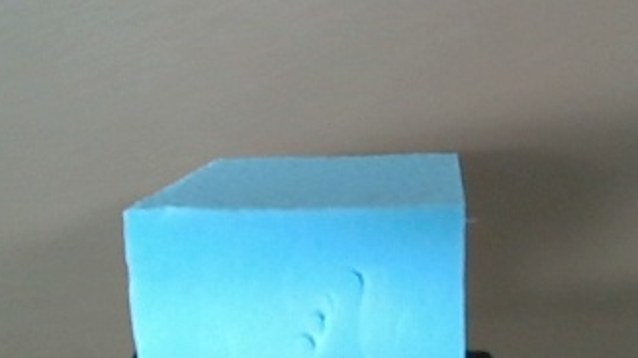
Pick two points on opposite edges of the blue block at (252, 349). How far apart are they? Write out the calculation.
Physical size ≈ 5.8 cm
Endpoints: (137, 349), (464, 349)
Size in the image = 464 - 137 = 327 px
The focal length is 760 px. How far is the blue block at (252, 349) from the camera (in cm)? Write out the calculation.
Depth = focal length · physical size / size in the image = 760 · 5.8 / 327 = 13.5 cm
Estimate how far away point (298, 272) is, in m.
0.13
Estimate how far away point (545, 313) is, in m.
0.23
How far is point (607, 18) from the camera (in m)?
0.23
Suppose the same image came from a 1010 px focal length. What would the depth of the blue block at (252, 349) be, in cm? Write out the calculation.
Depth = focal length · physical size / size in the image = 1010 · 5.8 / 327 = 17.9 cm
